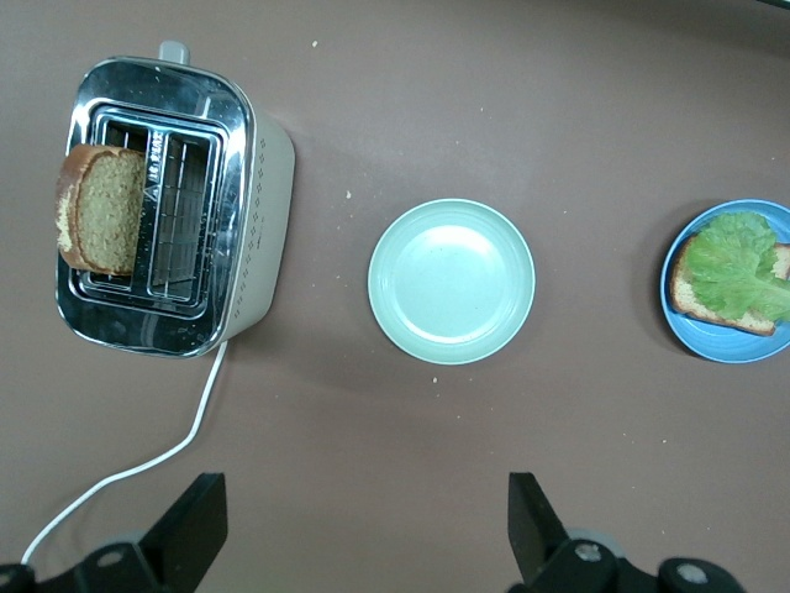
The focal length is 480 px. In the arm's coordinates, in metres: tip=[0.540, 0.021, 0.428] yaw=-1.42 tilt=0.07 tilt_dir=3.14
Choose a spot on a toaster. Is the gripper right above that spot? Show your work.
Toaster: pixel (220, 159)
Going straight down, the gripper lands at: (394, 298)
Offset right in the picture ~ -0.139 m
Offset up in the picture ~ 0.145 m
Picture right, in the arm's axes = (cos(yaw), sin(yaw)) = (cos(-1.42), sin(-1.42)) = (0.150, -0.989)
Picture up, in the arm's axes = (-sin(yaw), cos(yaw)) = (0.989, 0.150)
Move = offset right * picture right + offset up * picture up = -0.139 * (0.150, -0.989) + 0.145 * (0.989, 0.150) = (0.123, 0.159) m
Goal = tip + move = (0.540, 0.021) + (0.123, 0.159) = (0.663, 0.180) m
Distance to move = sqrt(0.123**2 + 0.159**2) = 0.201 m
Lined up (within 0.02 m)? 0.201 >= 0.02, so no
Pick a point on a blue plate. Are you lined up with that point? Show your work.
Blue plate: pixel (451, 274)
Going straight down, the gripper lands at: (394, 298)
Offset right in the picture ~ 0.070 m
Offset up in the picture ~ 0.028 m
Picture right, in the arm's axes = (cos(yaw), sin(yaw)) = (cos(-1.42), sin(-1.42)) = (0.150, -0.989)
Picture up, in the arm's axes = (-sin(yaw), cos(yaw)) = (0.989, 0.150)
Move = offset right * picture right + offset up * picture up = 0.070 * (0.150, -0.989) + 0.028 * (0.989, 0.150) = (0.038, -0.065) m
Goal = tip + move = (0.540, 0.021) + (0.038, -0.065) = (0.578, -0.044) m
Distance to move = sqrt(0.038**2 + (-0.065)**2) = 0.075 m
Lined up (within 0.02 m)? 0.075 >= 0.02, so no
